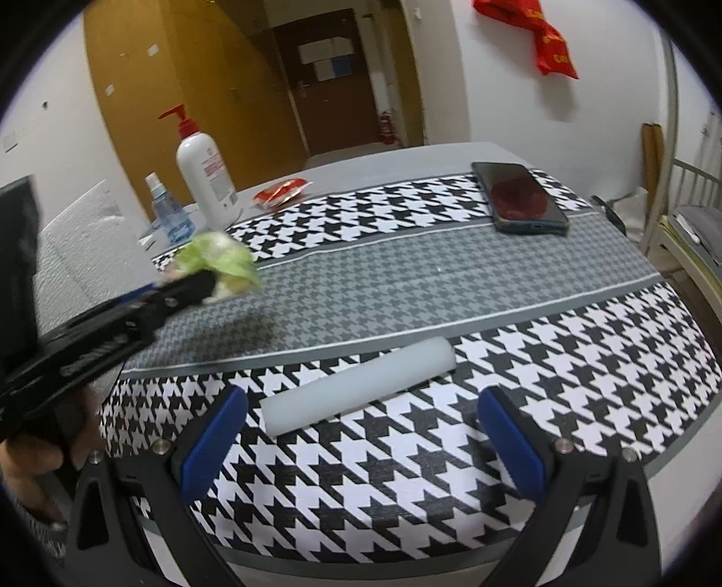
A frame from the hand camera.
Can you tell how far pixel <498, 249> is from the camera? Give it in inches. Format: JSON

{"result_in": 8.0}

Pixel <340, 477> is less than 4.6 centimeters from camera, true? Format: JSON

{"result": false}

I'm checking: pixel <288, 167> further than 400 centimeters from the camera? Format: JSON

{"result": false}

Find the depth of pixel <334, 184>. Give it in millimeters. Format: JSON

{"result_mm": 362}

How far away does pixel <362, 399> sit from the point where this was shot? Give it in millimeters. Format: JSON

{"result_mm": 136}

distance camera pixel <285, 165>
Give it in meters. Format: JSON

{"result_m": 2.382}

